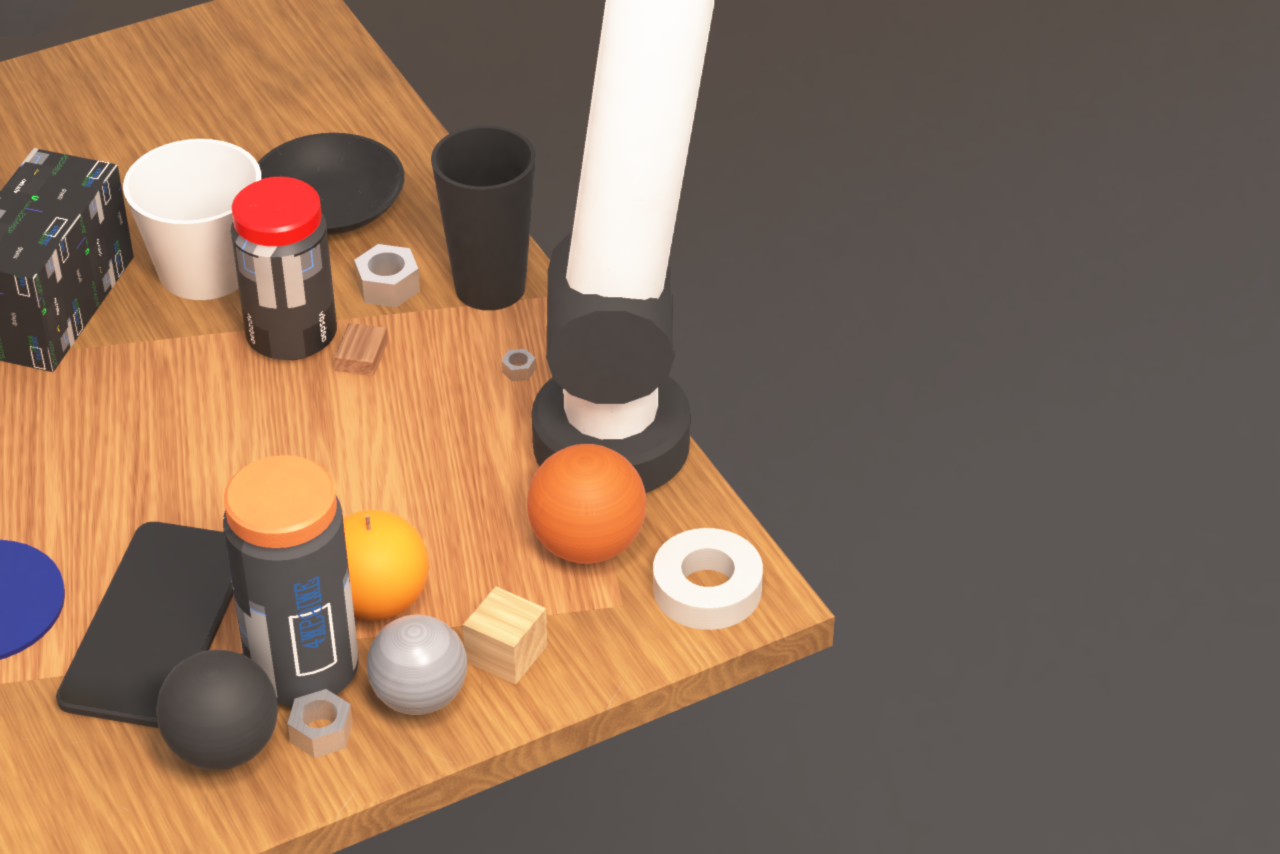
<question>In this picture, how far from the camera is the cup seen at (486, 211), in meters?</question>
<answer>1.67 m.</answer>
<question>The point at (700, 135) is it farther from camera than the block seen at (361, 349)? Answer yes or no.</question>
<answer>Yes.</answer>
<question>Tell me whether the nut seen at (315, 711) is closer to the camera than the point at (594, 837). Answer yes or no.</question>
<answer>Yes.</answer>
